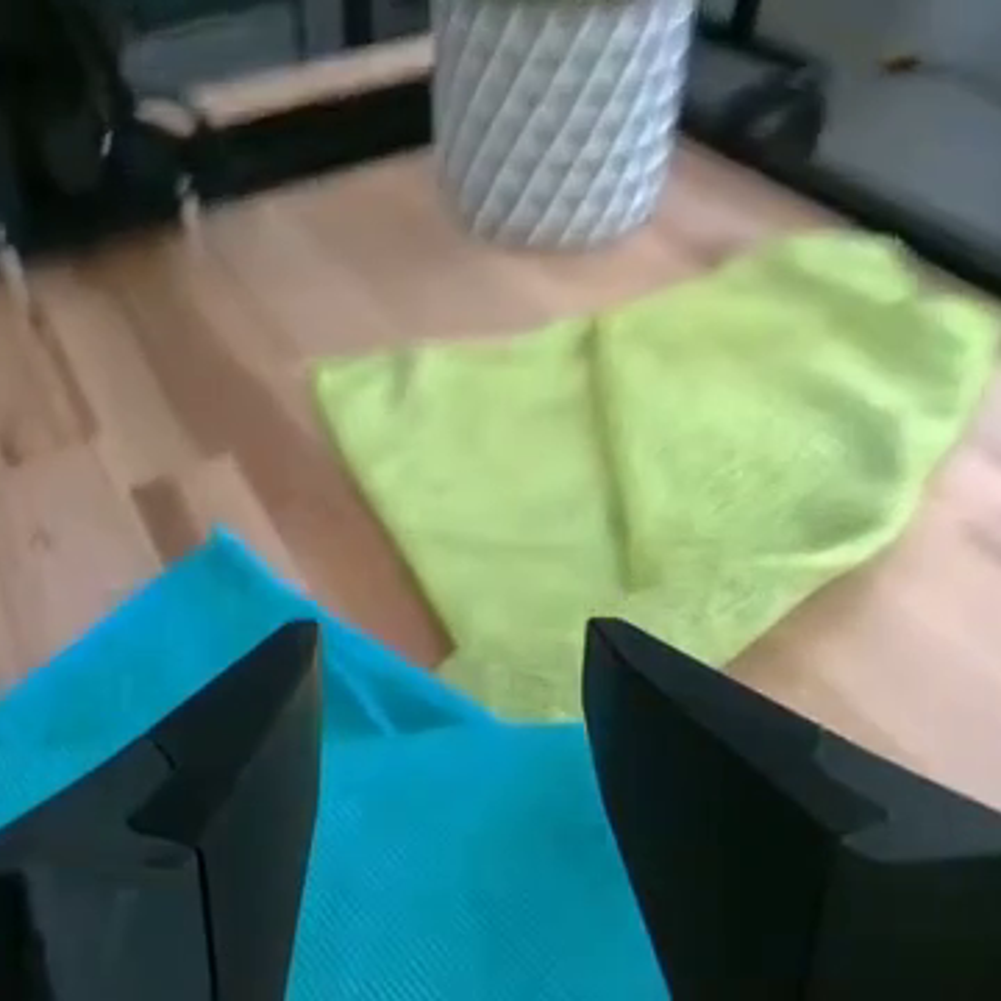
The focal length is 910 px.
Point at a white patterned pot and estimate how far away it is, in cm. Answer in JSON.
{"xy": [557, 68], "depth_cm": 43.1}
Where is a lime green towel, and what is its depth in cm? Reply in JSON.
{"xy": [643, 462], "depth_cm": 36.3}
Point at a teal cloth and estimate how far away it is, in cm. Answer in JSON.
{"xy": [468, 899], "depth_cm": 24.4}
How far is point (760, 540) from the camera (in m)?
0.33
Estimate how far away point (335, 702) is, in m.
0.30
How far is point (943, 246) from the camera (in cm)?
45.4
